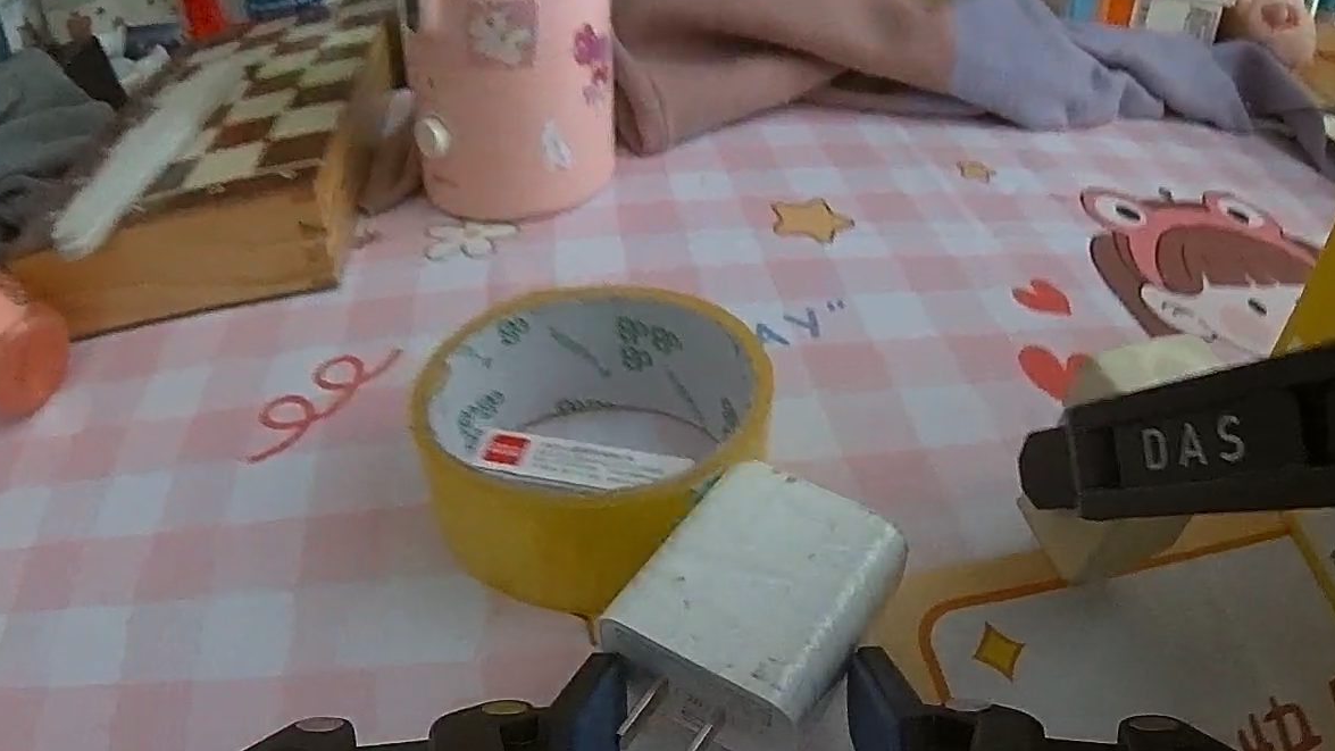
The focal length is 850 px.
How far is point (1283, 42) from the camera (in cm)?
47.4
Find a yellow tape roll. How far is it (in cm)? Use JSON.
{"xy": [547, 353], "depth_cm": 23.0}
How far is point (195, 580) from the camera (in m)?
0.199
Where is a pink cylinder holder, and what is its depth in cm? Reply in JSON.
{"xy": [509, 51], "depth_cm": 27.7}
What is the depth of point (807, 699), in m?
0.128
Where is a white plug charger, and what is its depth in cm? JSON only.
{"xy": [754, 600], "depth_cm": 13.8}
